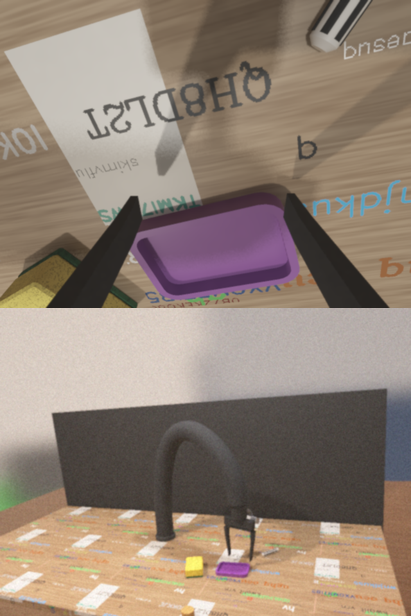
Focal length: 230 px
Could you estimate how far the surface at (116,298) is from the camera? Tell me briefly.

Around 19.9 cm.

Compute the depth of the sponge at (49,281) in camera coordinates. Tell me briefly.

16.5 cm.

Is the tray at (218,247) nearer to the point the photo was taken from than the surface at (406,98)? Answer yes or no.

No

how far apart the sponge at (49,281) and the tray at (218,247)
Tell me briefly.

I'd say 12.4 cm.

